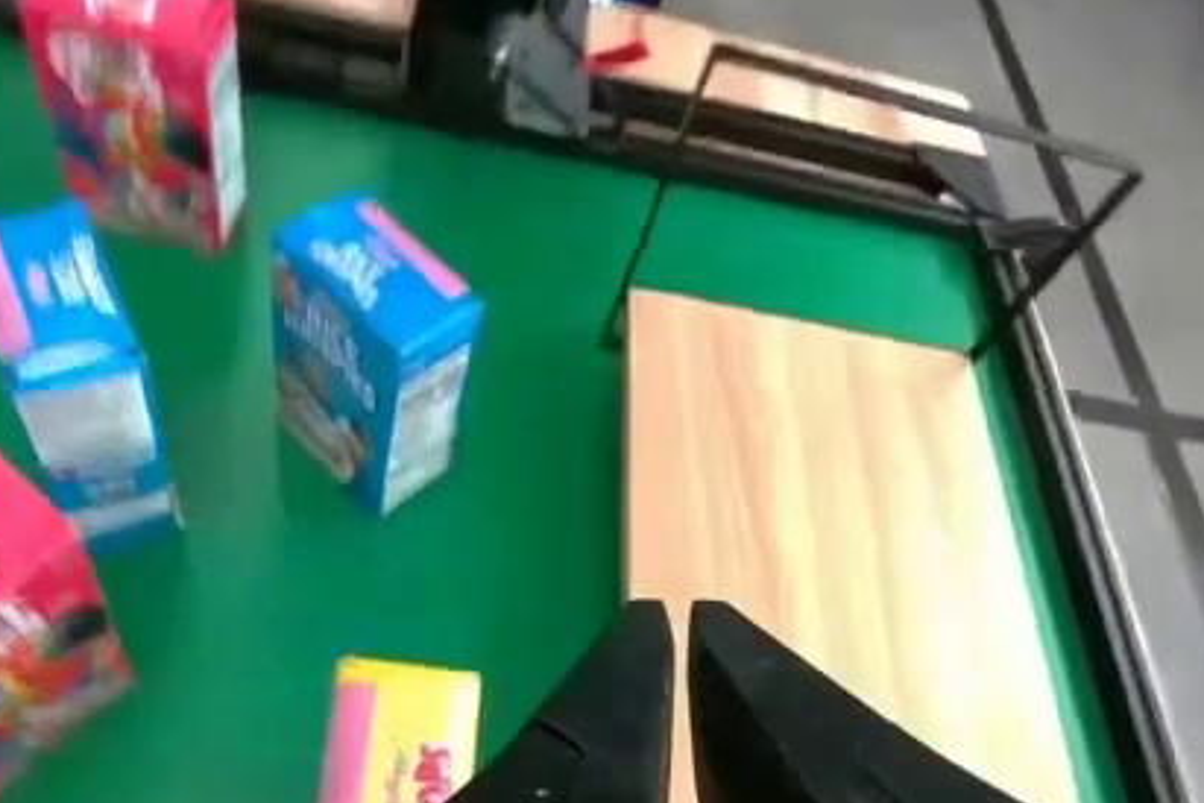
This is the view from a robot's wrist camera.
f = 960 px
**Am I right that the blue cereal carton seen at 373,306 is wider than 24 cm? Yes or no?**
No.

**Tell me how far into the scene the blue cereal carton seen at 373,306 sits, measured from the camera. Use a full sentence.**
In this image, the depth of the blue cereal carton seen at 373,306 is roughly 33.7 cm.

